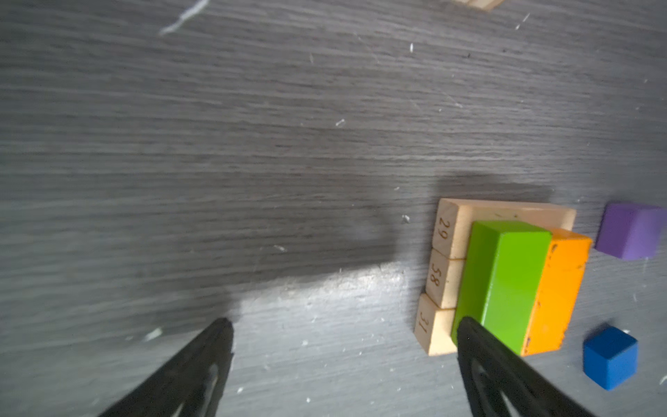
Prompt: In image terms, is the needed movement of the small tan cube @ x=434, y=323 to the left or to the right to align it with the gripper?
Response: left

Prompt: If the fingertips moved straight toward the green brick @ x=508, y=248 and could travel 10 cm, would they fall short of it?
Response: No.

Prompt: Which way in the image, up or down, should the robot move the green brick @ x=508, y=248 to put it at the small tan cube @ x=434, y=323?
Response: down

